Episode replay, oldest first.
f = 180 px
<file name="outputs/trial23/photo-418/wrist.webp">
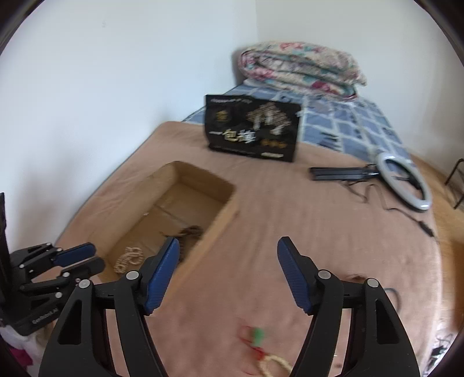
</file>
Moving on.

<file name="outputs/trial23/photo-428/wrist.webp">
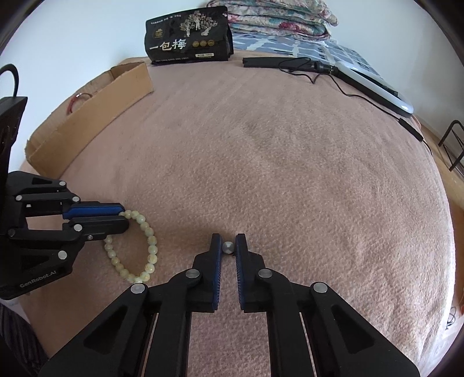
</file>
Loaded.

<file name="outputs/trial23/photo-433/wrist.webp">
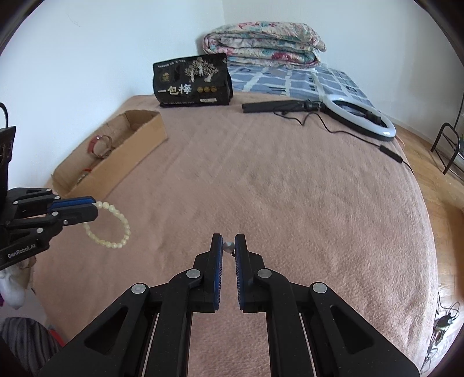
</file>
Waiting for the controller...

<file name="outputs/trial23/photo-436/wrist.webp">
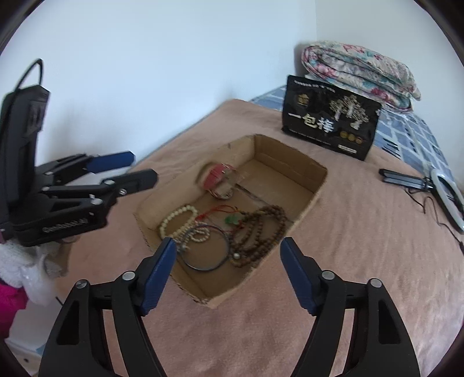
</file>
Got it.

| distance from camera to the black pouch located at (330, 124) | 13 inches. |
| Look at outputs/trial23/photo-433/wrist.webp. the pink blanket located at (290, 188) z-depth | 10 inches. |
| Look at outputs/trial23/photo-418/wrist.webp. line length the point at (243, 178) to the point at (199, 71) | 23 inches. |
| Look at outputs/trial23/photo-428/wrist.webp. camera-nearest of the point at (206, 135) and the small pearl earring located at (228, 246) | The small pearl earring located at (228, 246). |
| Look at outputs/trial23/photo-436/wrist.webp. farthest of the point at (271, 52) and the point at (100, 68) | The point at (271, 52). |
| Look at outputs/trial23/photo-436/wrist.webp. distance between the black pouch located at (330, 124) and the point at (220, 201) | 12 inches. |
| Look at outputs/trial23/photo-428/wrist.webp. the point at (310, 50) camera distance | 20 inches. |
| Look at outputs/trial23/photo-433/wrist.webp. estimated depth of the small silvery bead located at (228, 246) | 5 inches. |
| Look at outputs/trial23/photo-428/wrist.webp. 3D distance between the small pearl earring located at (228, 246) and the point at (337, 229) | 3 inches. |
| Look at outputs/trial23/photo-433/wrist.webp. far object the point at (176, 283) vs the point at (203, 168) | The point at (203, 168). |
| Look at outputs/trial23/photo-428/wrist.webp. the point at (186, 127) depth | 8 inches. |
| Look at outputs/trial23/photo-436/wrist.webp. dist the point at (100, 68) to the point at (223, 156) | 13 inches. |
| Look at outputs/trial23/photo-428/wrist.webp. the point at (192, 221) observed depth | 5 inches. |
